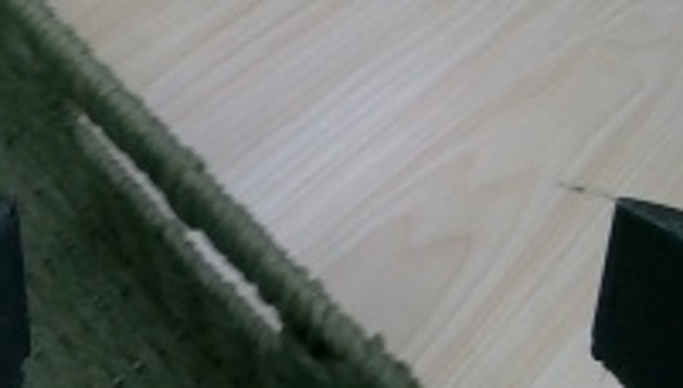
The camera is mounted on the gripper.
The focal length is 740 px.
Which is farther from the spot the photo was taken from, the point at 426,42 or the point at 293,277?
That's the point at 426,42.

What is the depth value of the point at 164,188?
Approximately 0.148 m.

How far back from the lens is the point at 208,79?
I'd estimate 0.296 m.

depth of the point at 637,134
Estimated at 0.313 m.

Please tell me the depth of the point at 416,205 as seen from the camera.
Its depth is about 0.282 m.

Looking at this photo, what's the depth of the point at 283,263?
Around 0.136 m.

